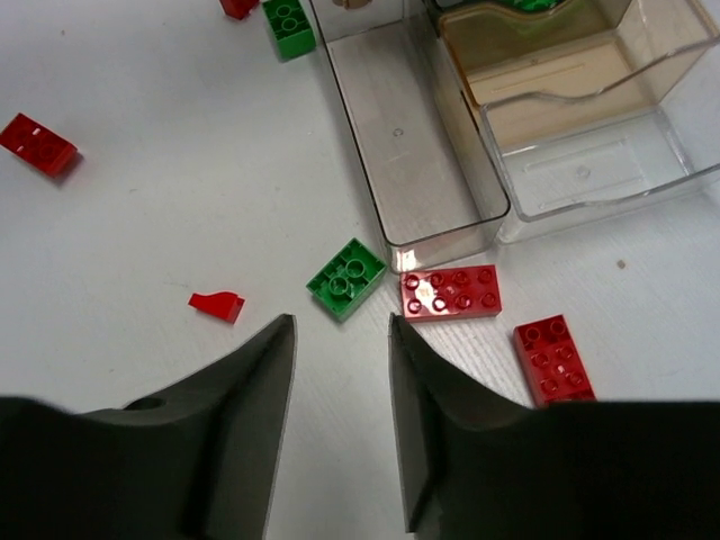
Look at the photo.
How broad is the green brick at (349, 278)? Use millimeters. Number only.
35

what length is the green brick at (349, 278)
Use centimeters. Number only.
5.0

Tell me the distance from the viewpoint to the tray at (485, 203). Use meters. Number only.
0.304

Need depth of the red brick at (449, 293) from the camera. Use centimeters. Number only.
29.0

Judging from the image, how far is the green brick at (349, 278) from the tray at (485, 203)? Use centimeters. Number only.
10.7

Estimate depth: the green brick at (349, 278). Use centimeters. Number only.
30.1

